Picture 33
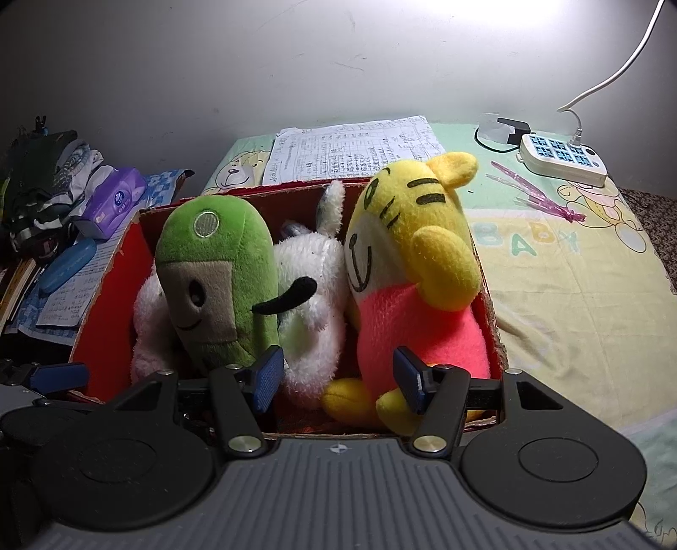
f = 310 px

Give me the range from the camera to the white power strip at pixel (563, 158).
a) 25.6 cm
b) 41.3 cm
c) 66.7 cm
b

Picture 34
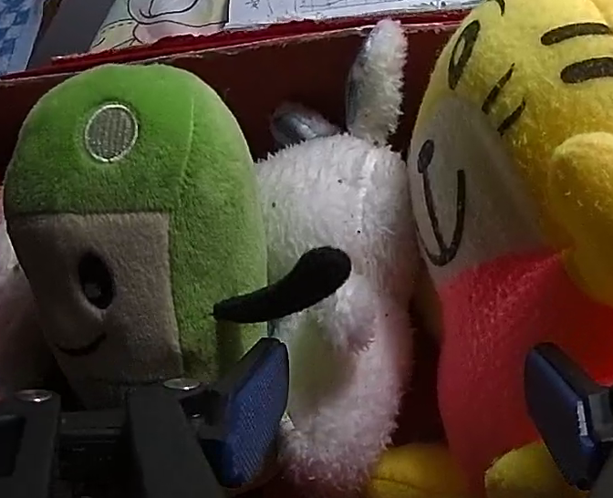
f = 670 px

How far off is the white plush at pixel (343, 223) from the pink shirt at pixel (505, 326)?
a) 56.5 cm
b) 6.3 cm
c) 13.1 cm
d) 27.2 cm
b

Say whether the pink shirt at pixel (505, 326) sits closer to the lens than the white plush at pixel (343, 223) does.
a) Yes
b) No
a

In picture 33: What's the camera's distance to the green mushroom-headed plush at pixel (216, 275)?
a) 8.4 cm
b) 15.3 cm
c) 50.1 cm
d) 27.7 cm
b

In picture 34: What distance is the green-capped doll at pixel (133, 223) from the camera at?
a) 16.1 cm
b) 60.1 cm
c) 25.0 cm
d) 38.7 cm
a

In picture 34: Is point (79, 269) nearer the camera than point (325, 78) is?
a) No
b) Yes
b

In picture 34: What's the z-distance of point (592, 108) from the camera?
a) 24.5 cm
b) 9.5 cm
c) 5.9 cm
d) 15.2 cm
d

